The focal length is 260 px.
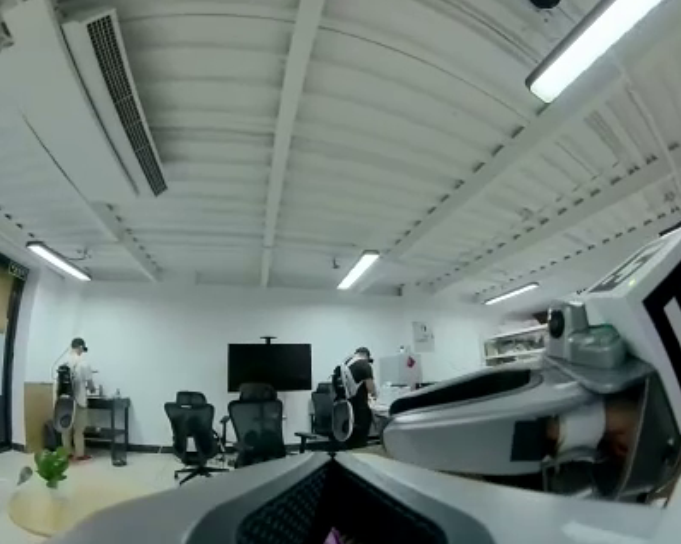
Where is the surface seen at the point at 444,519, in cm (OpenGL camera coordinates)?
(2.9, -6.2, -4.5)

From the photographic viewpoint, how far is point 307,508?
0.067 m

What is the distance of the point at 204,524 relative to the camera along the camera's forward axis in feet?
0.131

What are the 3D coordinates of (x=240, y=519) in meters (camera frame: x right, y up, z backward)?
(-0.026, -0.062, -0.044)

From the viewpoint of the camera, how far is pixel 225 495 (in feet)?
0.175

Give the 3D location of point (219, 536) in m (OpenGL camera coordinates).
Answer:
(-0.029, -0.061, -0.037)

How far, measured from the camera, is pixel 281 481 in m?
0.064

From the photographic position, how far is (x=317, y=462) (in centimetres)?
8.0

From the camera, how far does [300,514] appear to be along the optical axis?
64 mm

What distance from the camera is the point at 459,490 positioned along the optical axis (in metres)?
0.058

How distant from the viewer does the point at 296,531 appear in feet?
0.197

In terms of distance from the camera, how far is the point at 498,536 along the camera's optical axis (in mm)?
36
